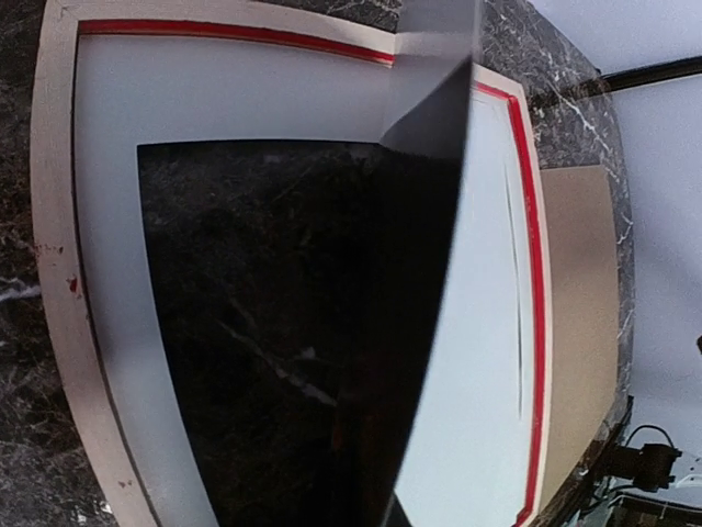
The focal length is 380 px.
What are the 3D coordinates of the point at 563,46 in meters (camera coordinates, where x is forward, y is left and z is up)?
(0.419, -0.323, 0.318)

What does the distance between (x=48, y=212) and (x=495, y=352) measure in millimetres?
285

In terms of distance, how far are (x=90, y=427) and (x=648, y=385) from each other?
0.968m

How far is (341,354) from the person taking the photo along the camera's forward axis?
0.188 m

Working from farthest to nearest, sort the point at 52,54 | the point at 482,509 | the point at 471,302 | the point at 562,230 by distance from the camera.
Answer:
1. the point at 562,230
2. the point at 482,509
3. the point at 471,302
4. the point at 52,54

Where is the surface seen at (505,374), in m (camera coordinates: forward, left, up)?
(0.275, -0.131, -0.088)

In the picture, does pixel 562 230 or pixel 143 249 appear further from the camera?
pixel 562 230

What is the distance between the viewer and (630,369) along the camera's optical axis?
1.999 ft

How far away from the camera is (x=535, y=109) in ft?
1.088

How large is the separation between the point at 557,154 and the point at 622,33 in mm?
373

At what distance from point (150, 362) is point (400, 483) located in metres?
0.172

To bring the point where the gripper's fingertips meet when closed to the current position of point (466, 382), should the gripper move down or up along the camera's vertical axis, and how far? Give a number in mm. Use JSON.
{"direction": "down", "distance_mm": 28}

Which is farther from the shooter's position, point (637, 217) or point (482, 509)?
point (637, 217)

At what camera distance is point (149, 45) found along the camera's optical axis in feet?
0.412

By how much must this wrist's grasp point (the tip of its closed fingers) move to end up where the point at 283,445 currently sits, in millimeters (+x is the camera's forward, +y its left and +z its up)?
(75, 31, -33)

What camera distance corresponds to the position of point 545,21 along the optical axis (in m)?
0.389

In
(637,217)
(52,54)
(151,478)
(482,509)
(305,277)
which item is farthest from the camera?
(637,217)

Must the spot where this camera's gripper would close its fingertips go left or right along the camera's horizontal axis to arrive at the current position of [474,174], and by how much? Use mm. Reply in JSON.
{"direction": "right", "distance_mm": 92}

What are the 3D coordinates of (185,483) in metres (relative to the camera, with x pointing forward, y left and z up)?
(0.135, 0.068, -0.095)

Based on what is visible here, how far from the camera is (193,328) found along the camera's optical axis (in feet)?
0.476

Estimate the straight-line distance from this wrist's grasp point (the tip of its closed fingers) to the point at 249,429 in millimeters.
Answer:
82

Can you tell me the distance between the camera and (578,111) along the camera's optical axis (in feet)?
1.384

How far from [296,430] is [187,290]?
86 millimetres

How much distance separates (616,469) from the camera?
50.2 cm

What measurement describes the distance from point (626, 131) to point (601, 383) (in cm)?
55.7

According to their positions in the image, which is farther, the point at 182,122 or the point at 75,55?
the point at 182,122

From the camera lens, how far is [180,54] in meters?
0.134
